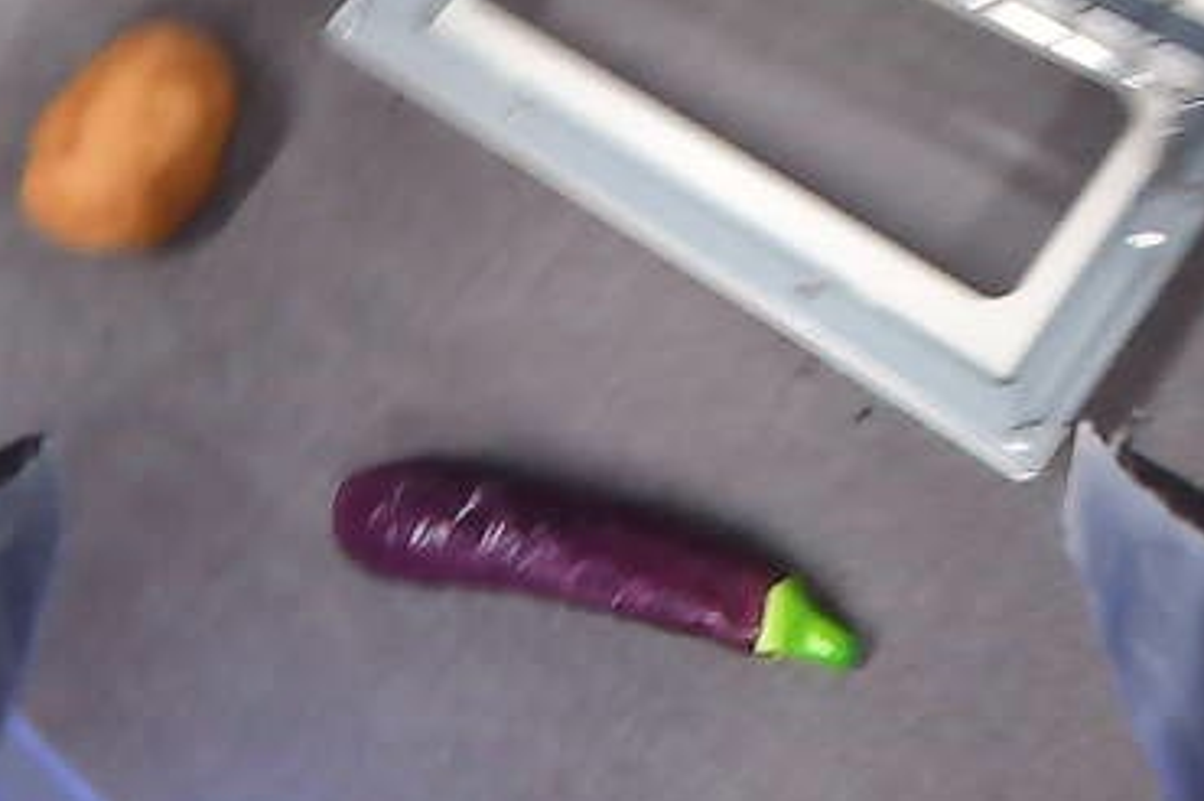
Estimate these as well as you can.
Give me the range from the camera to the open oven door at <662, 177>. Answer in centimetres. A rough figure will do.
49 centimetres
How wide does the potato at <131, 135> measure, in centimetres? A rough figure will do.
7 centimetres
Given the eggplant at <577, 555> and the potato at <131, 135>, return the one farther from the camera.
the potato
